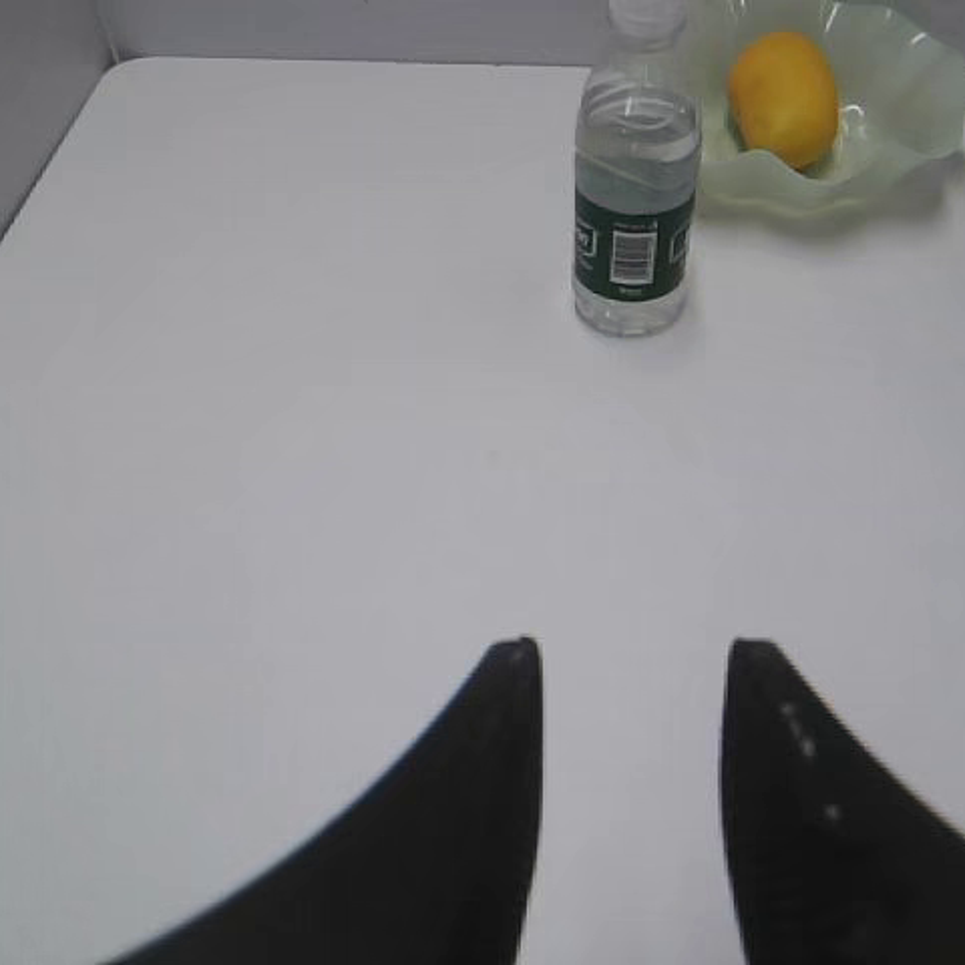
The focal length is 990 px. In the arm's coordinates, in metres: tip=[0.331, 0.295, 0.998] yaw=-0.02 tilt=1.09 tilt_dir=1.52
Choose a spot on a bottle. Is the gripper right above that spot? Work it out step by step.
Bottle: at (634, 183)
Going straight down, the gripper lands: below the image
Offset right in the image ≈ 0.014 m
Offset up in the image ≈ 0.325 m
Image right, in the arm's axes = (cos(yaw), sin(yaw)) = (cos(-0.02), sin(-0.02)) = (1.000, -0.020)
Image up, in the arm's axes = (-sin(yaw), cos(yaw)) = (0.020, 1.000)
Move = offset right × image right + offset up × image up = 0.014 × (1.000, -0.020) + 0.325 × (0.020, 1.000) = (0.021, 0.325) m
Goal = tip + move = (0.331, 0.295) + (0.021, 0.325) = (0.352, 0.620) m
Distance to move = √(0.021² + 0.325²) = 0.326 m
Lined up (within 0.02 m)? 0.326 ≥ 0.02, so no
